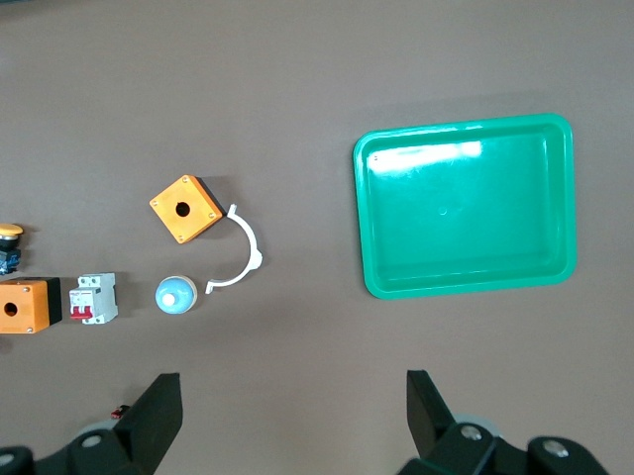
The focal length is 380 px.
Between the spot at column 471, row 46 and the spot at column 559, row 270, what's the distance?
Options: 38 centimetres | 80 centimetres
38 centimetres
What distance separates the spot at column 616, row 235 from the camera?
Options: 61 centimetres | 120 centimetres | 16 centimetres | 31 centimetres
61 centimetres
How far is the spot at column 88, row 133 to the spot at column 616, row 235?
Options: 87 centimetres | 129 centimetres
87 centimetres
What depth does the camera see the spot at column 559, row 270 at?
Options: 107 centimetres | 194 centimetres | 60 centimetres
60 centimetres
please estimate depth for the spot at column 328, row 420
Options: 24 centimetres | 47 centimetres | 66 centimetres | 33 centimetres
66 centimetres
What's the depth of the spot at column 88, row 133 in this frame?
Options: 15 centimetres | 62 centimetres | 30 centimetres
62 centimetres
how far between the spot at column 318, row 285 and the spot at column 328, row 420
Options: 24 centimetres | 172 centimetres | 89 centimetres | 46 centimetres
24 centimetres
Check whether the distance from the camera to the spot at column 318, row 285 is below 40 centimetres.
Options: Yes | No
No
